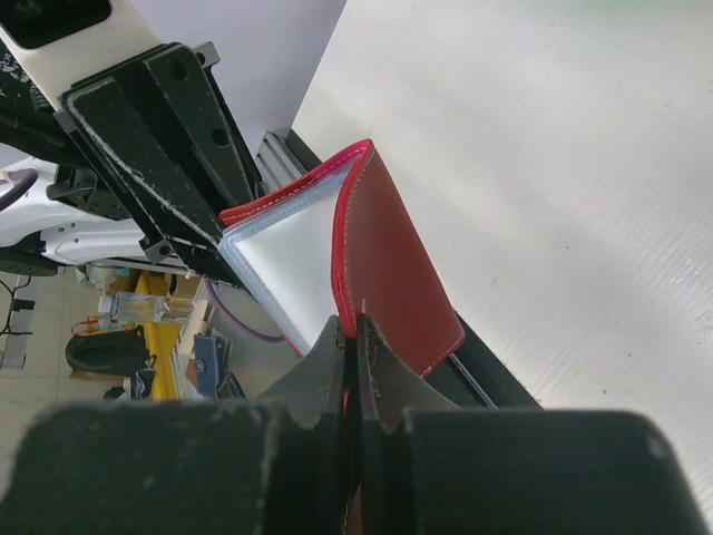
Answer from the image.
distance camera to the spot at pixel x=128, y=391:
250 cm.
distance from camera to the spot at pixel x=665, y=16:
29 cm.
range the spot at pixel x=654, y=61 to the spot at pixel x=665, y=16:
3 cm.
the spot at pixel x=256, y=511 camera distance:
3 cm.
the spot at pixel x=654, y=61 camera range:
29 cm.
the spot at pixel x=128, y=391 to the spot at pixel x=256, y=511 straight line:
288 cm.
